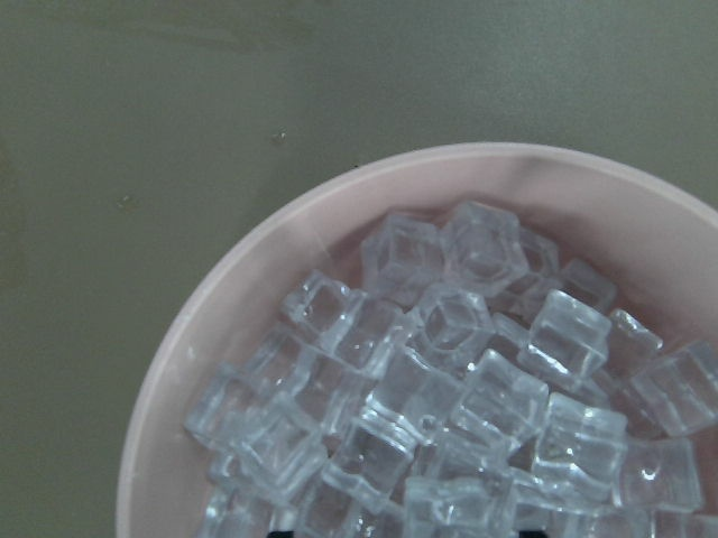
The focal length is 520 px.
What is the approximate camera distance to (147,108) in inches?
9.69

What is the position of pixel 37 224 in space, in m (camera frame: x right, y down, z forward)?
(-0.153, -0.020, 0.246)

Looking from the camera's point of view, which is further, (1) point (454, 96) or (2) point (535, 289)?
(1) point (454, 96)

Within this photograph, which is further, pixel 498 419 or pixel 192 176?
pixel 192 176

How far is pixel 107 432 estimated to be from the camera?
0.241 meters

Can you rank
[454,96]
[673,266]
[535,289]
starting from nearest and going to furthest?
[673,266] → [535,289] → [454,96]

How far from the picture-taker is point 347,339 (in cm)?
17.6

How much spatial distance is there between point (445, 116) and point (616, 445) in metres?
0.154

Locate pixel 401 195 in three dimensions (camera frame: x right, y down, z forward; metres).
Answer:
(0.013, -0.023, 0.163)

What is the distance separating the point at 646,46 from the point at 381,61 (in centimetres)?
12.2

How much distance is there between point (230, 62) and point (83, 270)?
0.395 ft

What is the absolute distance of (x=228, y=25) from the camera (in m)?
0.246

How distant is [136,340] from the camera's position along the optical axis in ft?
0.794

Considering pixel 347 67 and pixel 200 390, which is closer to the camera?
pixel 200 390

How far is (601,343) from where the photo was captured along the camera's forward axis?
17.5 cm

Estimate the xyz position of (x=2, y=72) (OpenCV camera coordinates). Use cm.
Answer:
(-17.3, -9.5, 24.9)

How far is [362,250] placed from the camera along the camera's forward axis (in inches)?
7.17

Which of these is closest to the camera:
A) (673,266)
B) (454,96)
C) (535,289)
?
(673,266)

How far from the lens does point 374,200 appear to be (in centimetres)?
15.9

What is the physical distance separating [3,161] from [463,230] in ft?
0.726

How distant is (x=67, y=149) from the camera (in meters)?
0.247

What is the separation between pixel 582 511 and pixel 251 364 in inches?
4.75

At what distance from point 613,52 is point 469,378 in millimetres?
172
